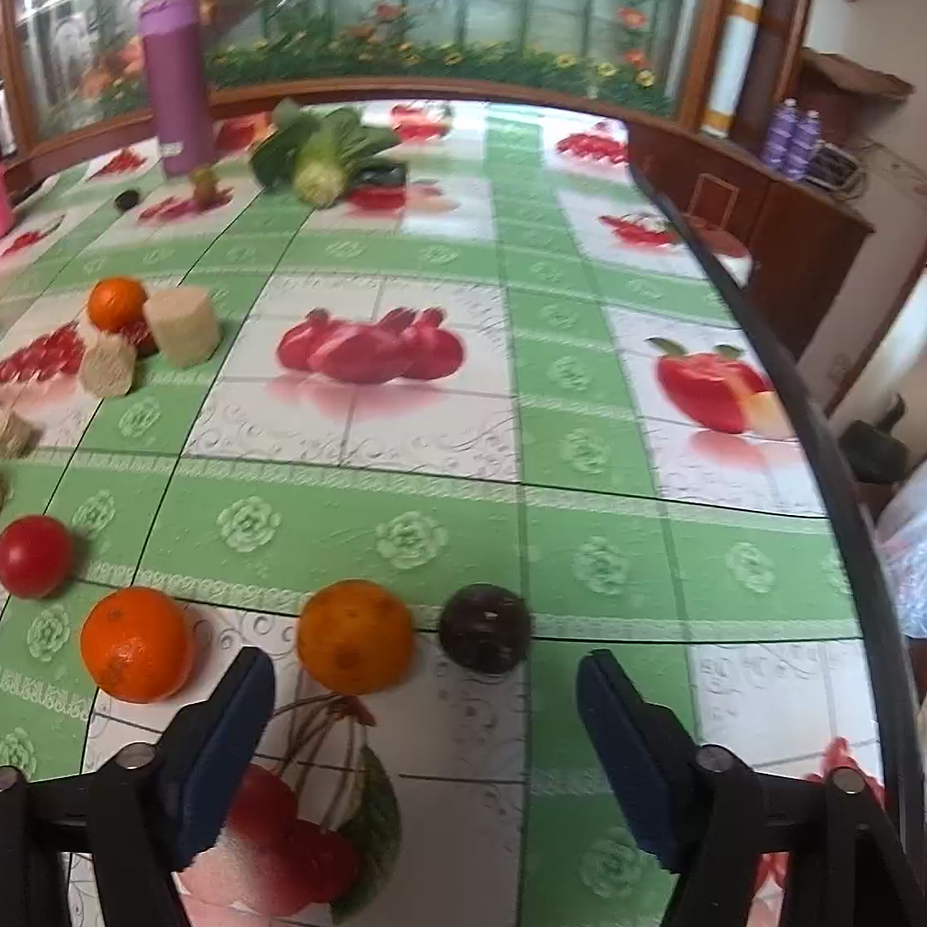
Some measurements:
How wide is the dark round fruit @ (x=487, y=620) where the fingers would close on it? Reply in plain English.

Looks like 0.026 m.

Camera distance of the orange @ (x=138, y=649)? Reply in plain English.

0.116 m, roughly.

